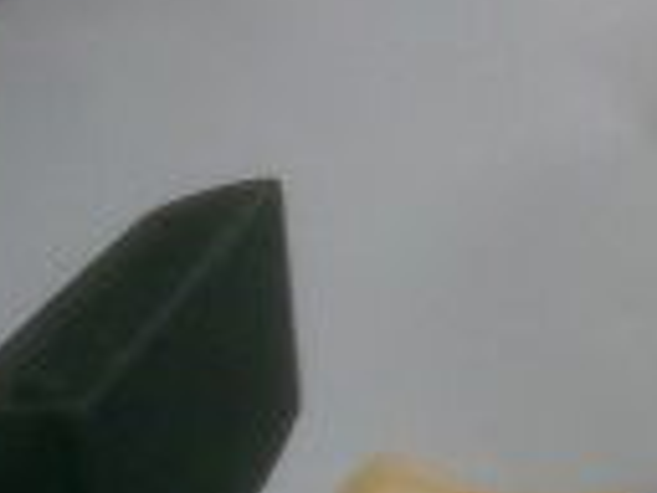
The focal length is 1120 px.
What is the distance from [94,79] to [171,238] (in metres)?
0.25

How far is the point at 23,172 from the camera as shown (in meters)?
0.31

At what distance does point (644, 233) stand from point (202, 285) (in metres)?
0.20

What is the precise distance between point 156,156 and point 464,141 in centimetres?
8.0

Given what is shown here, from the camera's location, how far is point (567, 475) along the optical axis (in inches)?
8.94

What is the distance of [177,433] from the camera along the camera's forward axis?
0.08 metres

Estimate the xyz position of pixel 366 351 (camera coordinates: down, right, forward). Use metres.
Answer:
(0.023, 0.010, 0.256)

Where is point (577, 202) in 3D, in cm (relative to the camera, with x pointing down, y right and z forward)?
(-1.1, 6.4, 28.1)

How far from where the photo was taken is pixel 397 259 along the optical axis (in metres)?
0.27

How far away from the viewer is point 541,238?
0.897ft

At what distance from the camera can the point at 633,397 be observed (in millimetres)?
238

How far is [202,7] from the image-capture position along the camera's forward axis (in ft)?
1.16

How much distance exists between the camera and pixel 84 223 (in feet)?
0.96

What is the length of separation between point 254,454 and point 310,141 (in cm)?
21.7

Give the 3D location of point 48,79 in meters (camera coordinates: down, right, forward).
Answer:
(-0.047, -0.075, 0.335)

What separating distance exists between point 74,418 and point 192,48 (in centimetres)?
27.9

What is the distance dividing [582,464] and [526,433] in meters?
0.01

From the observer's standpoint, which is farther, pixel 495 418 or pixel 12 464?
pixel 495 418

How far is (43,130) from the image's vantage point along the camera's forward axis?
320 millimetres
